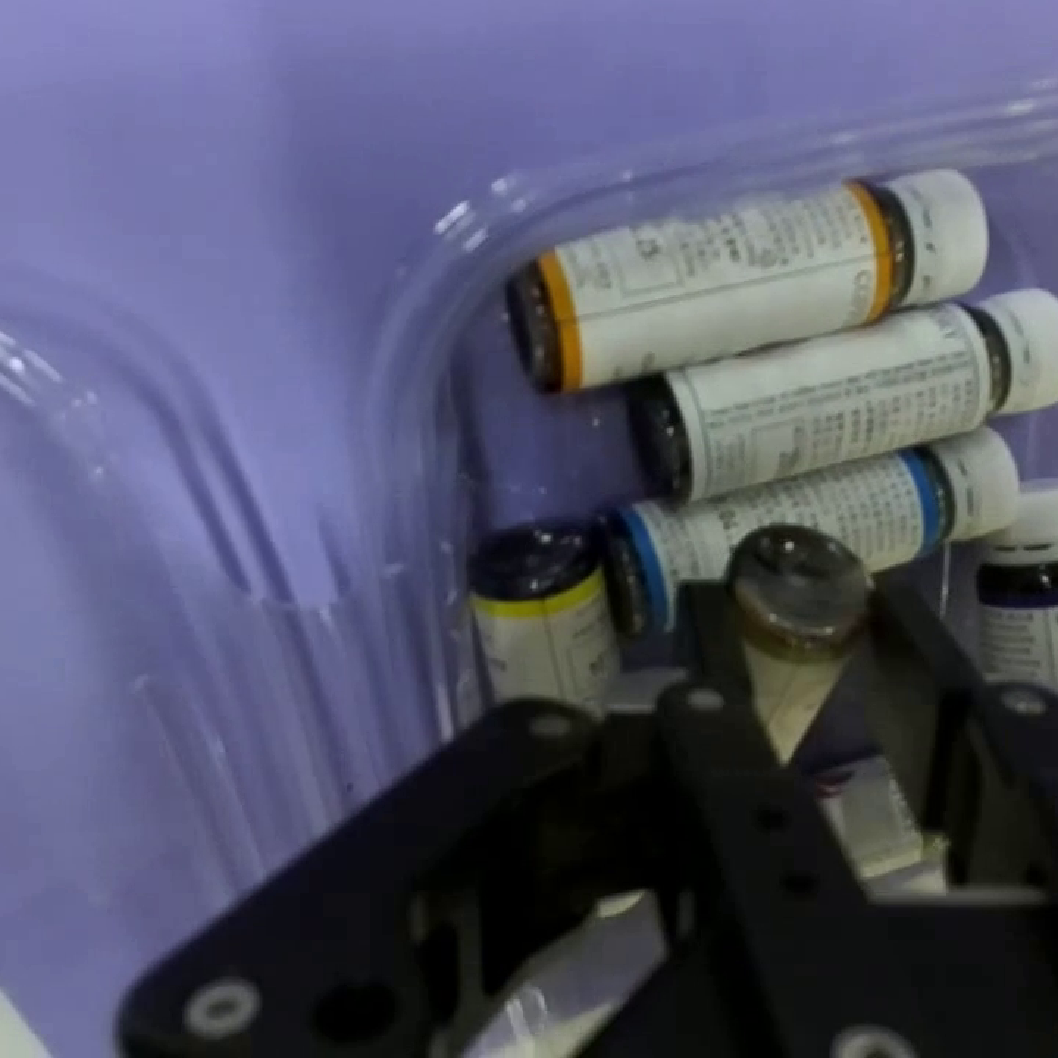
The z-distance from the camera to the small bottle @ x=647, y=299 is 167 millimeters.
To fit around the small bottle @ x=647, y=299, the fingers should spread 22 millimeters.
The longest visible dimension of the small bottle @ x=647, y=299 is 80 millimeters.
